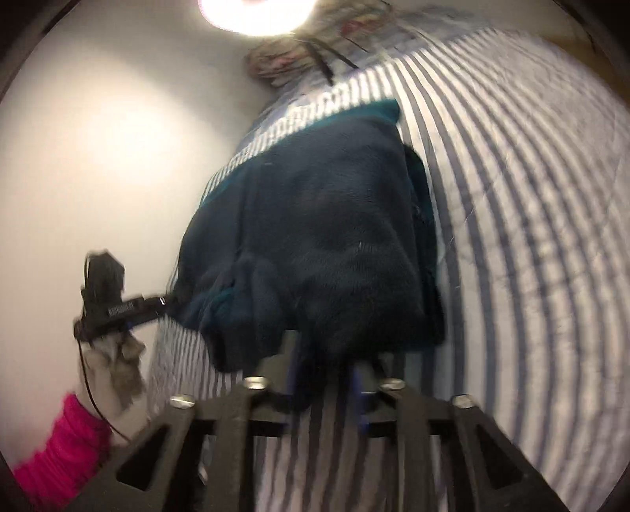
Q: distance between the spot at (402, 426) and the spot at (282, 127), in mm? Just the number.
654
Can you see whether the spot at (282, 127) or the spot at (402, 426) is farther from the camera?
spot at (282, 127)
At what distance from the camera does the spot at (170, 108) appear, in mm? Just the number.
602
